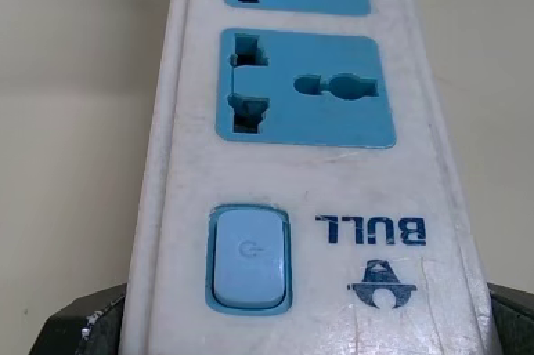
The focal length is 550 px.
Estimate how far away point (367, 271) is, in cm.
8.4
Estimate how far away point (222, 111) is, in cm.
10.1
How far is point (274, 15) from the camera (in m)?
0.119
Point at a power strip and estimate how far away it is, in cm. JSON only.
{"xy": [309, 297], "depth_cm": 8.1}
